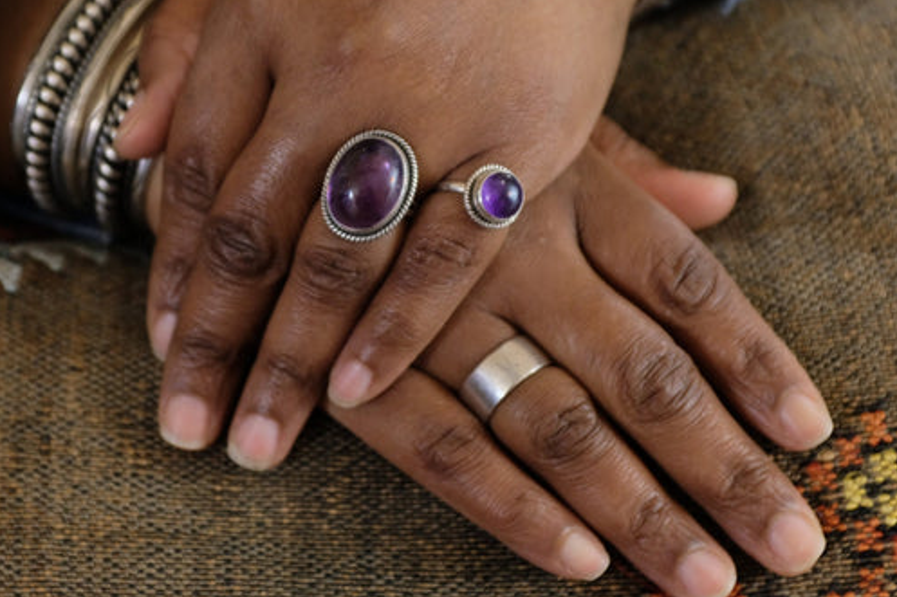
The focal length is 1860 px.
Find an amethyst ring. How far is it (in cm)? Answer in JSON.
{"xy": [369, 186], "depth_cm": 39.2}
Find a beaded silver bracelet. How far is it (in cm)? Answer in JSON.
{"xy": [87, 74], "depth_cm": 44.7}
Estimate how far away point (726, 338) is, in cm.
40.6
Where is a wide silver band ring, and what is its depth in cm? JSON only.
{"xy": [502, 374], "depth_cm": 41.0}
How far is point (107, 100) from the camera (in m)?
0.445
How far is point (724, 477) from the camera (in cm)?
39.0
